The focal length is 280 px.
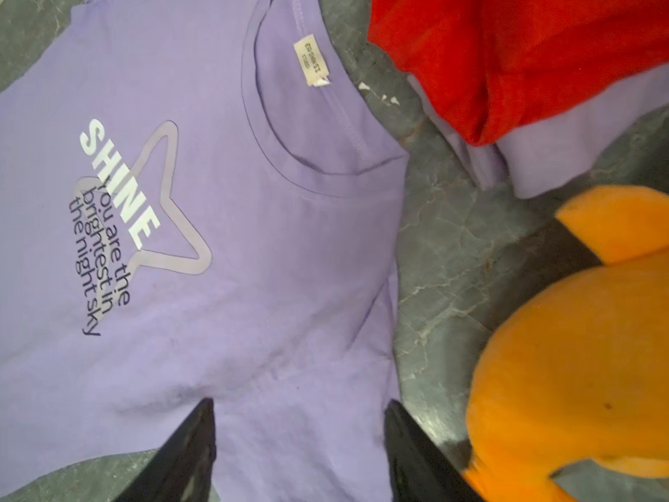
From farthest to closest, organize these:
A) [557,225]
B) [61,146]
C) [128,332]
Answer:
[61,146], [128,332], [557,225]

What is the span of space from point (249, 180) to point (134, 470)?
0.252m

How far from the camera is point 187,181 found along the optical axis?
0.229 m

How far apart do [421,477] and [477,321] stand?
0.415 ft

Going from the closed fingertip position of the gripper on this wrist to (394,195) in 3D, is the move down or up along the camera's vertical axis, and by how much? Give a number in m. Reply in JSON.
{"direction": "up", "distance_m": 0.085}

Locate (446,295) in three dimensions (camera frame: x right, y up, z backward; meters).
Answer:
(0.067, -0.026, -0.181)

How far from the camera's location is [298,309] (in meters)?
0.201

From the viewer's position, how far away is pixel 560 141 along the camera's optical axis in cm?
13.2

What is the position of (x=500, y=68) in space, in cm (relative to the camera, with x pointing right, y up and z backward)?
(6.3, 6.6, -11.7)

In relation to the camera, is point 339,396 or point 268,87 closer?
point 339,396

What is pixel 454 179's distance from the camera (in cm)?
18.5

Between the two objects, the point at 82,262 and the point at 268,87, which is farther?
the point at 82,262

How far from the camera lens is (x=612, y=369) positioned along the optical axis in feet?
0.374

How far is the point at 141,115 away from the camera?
24.6cm

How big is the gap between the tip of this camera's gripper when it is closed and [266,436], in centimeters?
13.5

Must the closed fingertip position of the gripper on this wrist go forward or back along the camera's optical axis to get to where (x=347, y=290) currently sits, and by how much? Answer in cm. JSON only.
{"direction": "forward", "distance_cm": 10.1}

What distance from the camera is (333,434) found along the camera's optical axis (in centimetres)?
18.9

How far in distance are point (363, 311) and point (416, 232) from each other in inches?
2.31

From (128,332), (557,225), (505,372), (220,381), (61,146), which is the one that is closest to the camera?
(505,372)

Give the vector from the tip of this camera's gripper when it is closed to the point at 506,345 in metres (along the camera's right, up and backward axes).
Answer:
(0.091, 0.010, -0.047)

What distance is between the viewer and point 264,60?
221 mm

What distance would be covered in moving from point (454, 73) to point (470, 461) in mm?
191

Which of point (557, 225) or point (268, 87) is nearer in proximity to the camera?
point (557, 225)

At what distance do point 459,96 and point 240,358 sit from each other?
206 millimetres

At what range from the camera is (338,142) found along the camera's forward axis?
0.203 metres

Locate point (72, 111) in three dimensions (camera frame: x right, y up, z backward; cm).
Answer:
(-28.0, 14.0, -26.8)

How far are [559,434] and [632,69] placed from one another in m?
0.135
